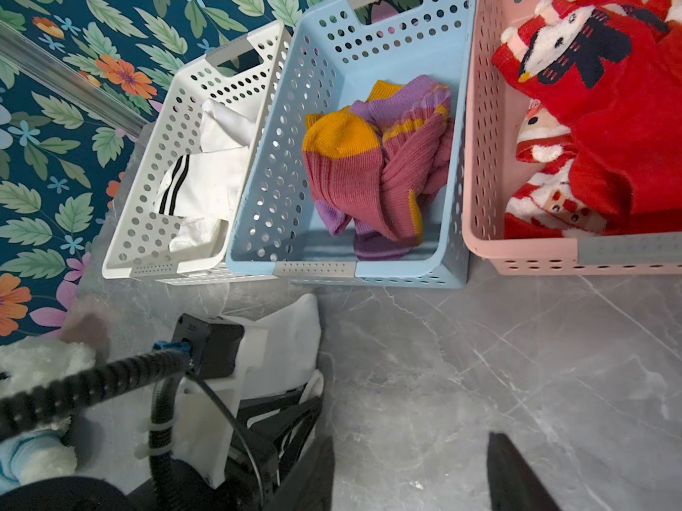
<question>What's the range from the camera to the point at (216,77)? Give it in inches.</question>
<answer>20.4</answer>
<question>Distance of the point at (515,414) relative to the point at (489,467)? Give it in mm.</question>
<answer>166</answer>
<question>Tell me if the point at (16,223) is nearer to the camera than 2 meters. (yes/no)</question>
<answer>yes</answer>
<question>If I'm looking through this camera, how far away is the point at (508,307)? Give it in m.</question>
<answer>0.246</answer>
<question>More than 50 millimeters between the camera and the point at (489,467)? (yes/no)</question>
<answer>yes</answer>
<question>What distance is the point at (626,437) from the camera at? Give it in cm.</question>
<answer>17.9</answer>
